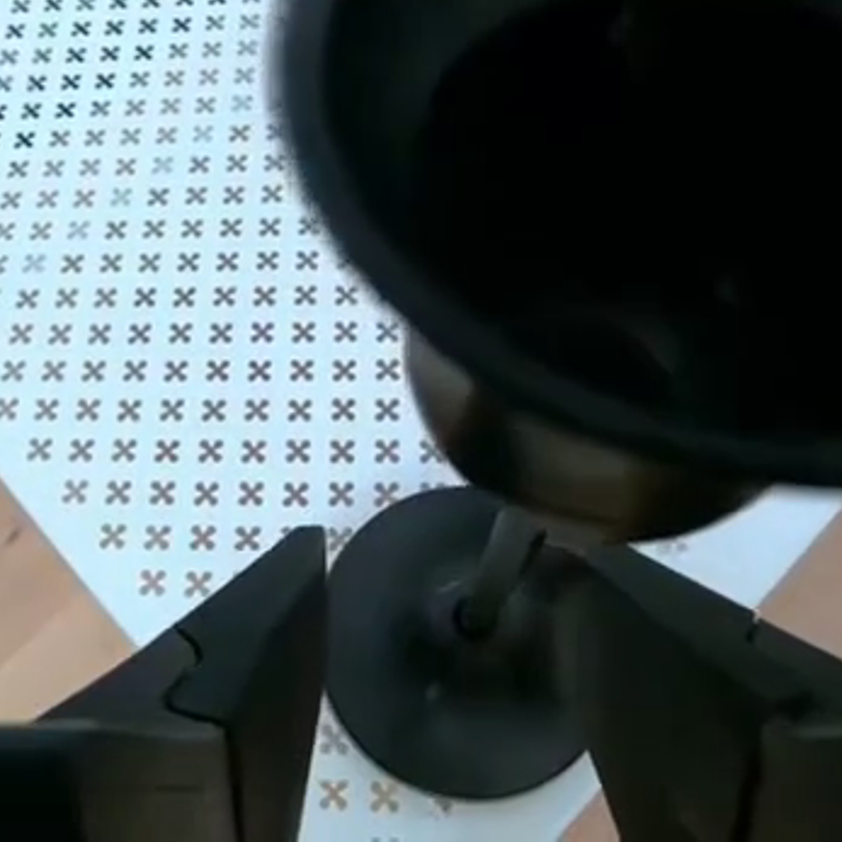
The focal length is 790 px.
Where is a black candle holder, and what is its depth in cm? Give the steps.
Location: (459, 649)
Edge pixels: (450, 488), (458, 796)
Span in the image = √((458 - 450)² + (796 - 488)²) = 308 px
Actual span ≈ 6.6 cm
Distance = focal length × actual span / span in the image = 790 × 6.6 / 308 = 16.9 cm
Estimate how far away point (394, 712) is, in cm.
16.7
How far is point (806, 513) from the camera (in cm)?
18.8
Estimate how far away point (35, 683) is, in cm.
31.7
